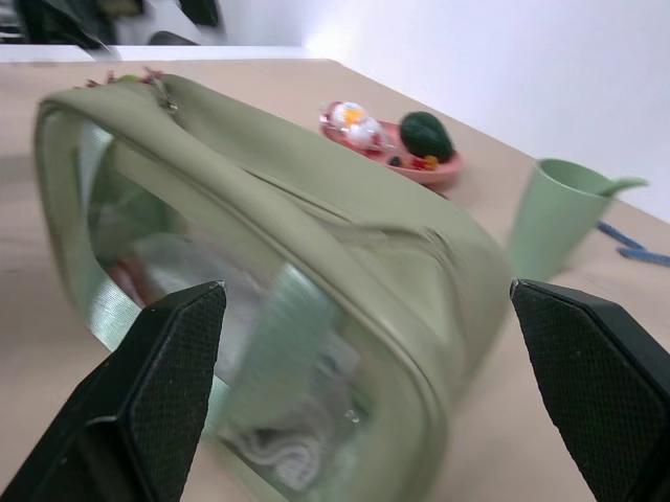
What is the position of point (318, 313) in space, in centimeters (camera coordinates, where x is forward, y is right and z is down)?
(12.7, -0.3, 2.0)

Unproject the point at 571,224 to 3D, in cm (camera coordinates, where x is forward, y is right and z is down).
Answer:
(34.4, 20.1, -2.0)

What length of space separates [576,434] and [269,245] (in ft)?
0.300

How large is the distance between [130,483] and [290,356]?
0.253 ft

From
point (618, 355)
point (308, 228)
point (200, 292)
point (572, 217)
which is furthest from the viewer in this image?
point (572, 217)

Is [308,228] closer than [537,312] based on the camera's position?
No

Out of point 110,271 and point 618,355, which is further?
point 110,271

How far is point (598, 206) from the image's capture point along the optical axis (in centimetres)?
32.8

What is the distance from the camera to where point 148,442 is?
0.062 metres

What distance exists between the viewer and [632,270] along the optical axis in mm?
443

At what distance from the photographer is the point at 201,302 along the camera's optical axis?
3.44 inches

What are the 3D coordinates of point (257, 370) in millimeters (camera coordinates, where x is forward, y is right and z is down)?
(143, -25, 42)

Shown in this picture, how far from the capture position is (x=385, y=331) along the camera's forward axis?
11.7 cm

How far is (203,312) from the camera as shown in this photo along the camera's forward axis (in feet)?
0.289

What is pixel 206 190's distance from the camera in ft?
0.471

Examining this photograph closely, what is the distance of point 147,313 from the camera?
78 millimetres

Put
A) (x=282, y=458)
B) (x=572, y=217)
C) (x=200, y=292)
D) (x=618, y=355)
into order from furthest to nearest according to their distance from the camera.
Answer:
(x=572, y=217) > (x=282, y=458) > (x=200, y=292) > (x=618, y=355)

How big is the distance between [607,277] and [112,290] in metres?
0.447

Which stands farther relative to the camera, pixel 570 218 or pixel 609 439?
pixel 570 218

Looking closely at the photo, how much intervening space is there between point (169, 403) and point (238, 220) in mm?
76

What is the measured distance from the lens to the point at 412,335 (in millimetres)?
120

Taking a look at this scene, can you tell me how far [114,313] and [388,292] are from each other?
0.159m

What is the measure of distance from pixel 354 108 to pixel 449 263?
1.473 ft
